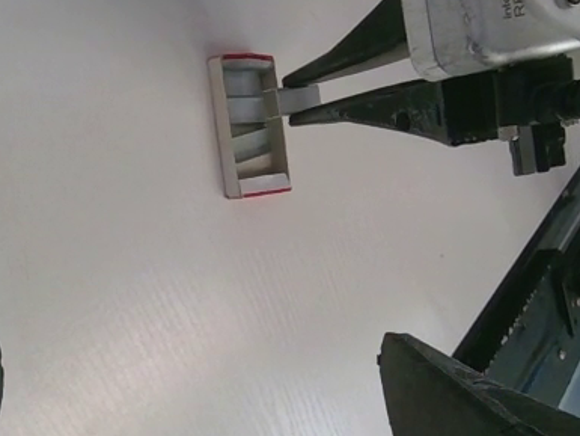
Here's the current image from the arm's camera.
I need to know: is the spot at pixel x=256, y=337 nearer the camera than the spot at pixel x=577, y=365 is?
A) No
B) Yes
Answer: B
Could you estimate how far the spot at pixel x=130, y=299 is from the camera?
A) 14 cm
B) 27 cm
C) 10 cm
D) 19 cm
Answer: B
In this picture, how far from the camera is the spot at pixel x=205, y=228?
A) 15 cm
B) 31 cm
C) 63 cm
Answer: B
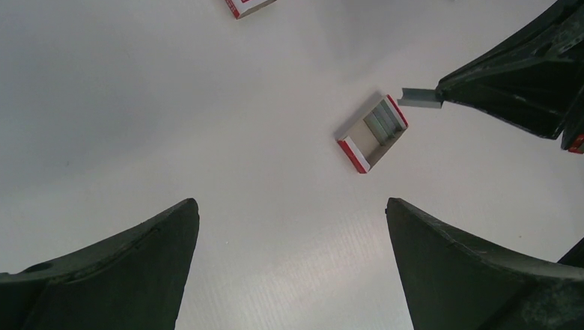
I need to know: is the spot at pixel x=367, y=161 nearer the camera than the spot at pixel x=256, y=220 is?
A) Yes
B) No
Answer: B
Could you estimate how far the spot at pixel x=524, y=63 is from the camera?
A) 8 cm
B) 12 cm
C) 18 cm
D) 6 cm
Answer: C
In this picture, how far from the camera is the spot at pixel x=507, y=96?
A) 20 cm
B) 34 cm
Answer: A
